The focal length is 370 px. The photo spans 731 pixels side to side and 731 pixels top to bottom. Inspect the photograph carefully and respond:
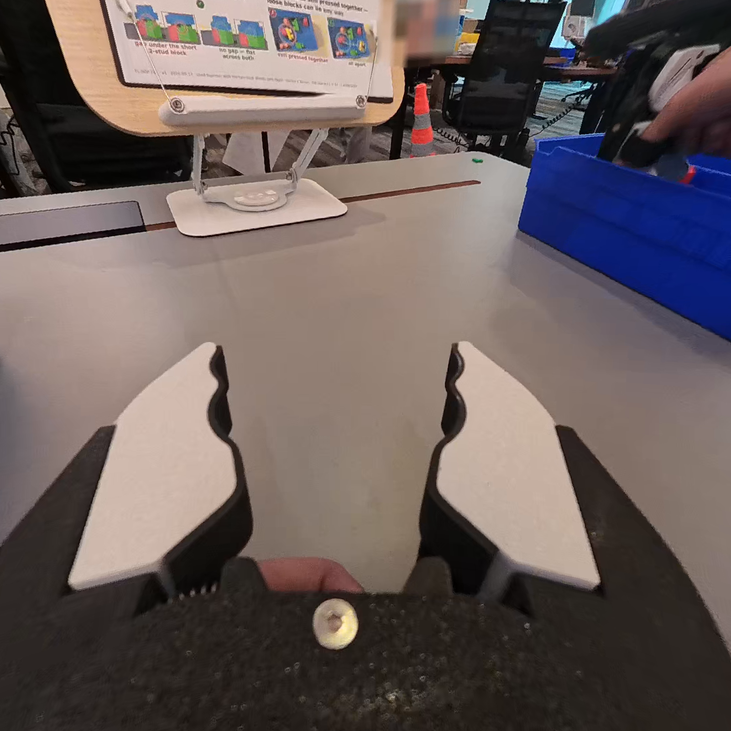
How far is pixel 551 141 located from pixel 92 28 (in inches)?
18.68

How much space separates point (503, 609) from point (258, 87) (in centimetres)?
46.1

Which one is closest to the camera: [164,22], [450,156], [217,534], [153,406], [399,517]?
[217,534]

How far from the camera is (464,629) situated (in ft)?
0.161

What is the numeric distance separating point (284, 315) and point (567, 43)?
4447 millimetres

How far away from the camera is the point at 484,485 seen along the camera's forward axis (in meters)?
0.074

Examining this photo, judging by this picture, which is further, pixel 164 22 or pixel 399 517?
pixel 164 22

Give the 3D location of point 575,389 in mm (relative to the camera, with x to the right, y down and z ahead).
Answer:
(154, 19, 287)

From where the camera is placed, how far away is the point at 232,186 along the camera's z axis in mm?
543

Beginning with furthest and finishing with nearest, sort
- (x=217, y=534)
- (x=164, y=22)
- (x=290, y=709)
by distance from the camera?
(x=164, y=22)
(x=217, y=534)
(x=290, y=709)

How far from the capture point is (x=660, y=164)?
409 millimetres

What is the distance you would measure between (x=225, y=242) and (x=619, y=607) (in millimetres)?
458

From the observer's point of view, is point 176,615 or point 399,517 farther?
point 399,517

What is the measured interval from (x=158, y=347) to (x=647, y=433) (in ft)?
1.181

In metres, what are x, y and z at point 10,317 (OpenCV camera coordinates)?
(-0.306, -0.040, 0.294)

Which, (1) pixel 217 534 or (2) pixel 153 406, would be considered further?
(2) pixel 153 406

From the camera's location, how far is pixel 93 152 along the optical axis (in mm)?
1297

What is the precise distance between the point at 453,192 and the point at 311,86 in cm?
29.5

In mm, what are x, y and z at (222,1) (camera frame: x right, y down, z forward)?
(-136, -340, 339)

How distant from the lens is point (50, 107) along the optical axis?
1.195m

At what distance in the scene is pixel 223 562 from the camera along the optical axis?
0.225ft

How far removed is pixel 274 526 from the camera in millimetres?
189

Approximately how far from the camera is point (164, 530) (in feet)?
0.203
